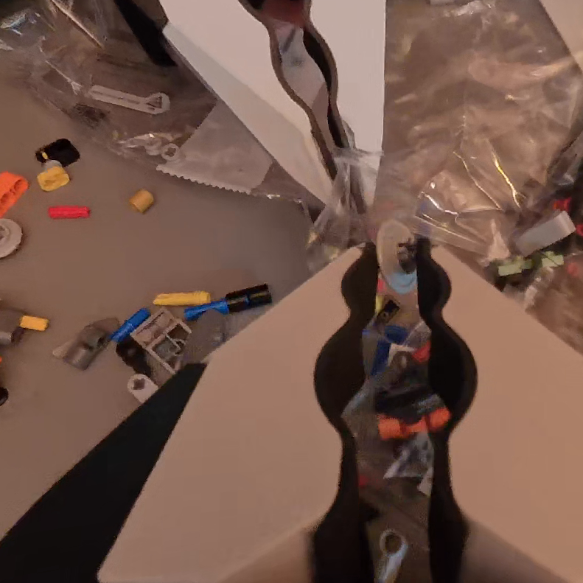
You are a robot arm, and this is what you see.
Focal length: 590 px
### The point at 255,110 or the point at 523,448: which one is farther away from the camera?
the point at 255,110

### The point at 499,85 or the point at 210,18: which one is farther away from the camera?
the point at 499,85

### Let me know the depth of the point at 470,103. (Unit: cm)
approximately 25.1 centimetres

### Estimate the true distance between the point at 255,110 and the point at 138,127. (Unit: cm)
approximately 13.1 centimetres

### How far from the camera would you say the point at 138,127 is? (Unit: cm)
approximately 27.7 centimetres

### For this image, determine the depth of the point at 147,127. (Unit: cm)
approximately 27.6 centimetres

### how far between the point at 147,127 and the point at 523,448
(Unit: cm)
approximately 23.9 centimetres

